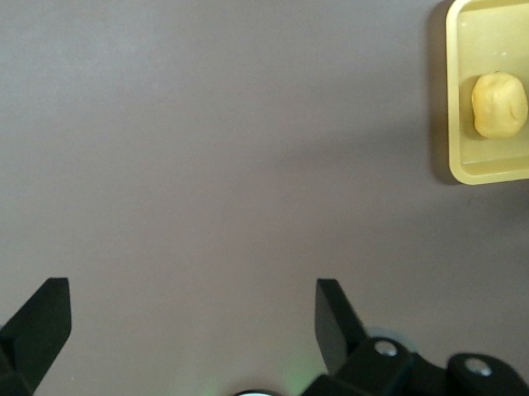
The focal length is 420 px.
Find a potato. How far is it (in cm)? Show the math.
Position in the image: (499, 105)
Edges: (496, 72), (503, 138)
Apparent size = √((503 − 496)² + (138 − 72)²) = 66 px
True size ≈ 9.0 cm
Distance = focal length × true size ÷ apparent size = 420 × 9.0 ÷ 66 = 57.3 cm
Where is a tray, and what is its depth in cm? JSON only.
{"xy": [507, 169], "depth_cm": 59.3}
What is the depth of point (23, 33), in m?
0.581
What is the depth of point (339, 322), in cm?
12.0
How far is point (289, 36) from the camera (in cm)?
57.2
